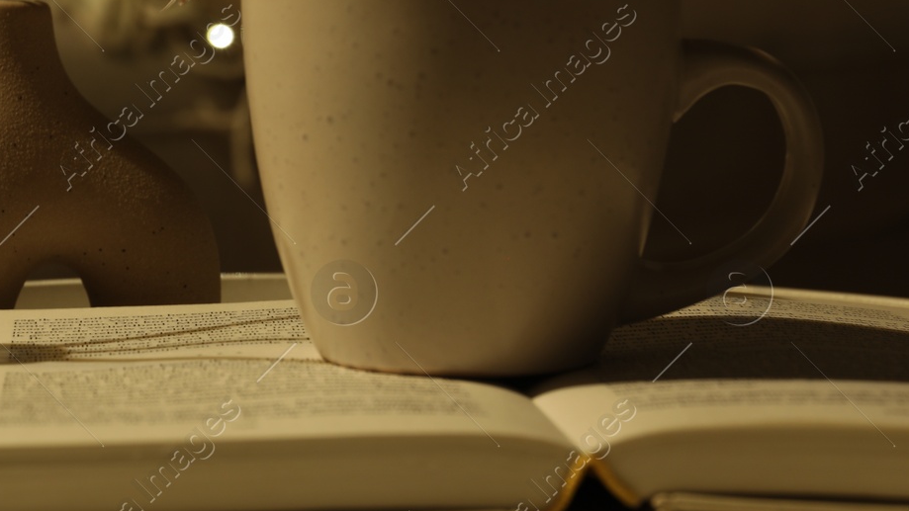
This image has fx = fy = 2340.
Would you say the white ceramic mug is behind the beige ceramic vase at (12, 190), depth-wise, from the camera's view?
no
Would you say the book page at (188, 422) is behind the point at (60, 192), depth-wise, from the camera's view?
no
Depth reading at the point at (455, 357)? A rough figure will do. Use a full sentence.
The distance between the lens and the point at (455, 357) is 543 millimeters.
